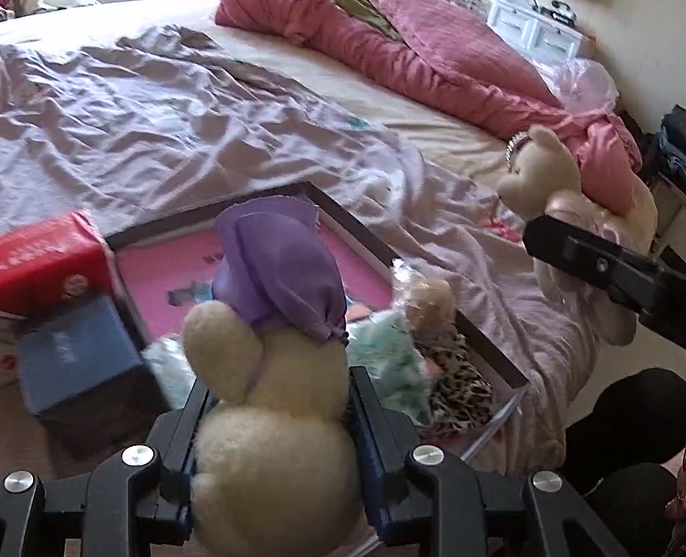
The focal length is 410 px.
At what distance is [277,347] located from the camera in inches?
3.67

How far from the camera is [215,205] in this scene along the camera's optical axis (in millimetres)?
365

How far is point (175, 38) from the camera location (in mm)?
675

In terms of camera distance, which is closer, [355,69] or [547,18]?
[355,69]

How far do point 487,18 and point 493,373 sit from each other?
2.43m

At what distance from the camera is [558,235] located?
0.15 metres

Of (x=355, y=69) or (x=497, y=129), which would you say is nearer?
(x=497, y=129)

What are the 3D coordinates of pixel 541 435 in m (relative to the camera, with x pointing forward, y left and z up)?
(0.334, -0.193, -0.147)

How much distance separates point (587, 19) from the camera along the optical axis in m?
1.60

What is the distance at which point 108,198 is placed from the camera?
0.38 metres

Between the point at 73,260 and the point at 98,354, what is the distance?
6.7 centimetres

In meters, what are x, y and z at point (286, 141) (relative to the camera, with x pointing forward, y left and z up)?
(0.544, 0.076, 0.192)

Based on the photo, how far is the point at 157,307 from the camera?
29.1 centimetres

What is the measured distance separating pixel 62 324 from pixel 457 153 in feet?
2.11

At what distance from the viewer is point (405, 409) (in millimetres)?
230

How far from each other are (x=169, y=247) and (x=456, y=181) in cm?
39.1

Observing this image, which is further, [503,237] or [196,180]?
[503,237]

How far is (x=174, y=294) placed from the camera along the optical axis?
30.5 centimetres

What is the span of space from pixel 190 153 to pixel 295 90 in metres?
0.35

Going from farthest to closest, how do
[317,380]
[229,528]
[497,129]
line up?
[497,129]
[317,380]
[229,528]

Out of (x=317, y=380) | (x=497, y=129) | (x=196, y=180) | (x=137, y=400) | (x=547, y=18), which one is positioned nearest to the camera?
(x=317, y=380)

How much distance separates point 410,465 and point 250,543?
37mm

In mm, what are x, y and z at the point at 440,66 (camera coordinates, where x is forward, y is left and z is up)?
(790, -229, 460)
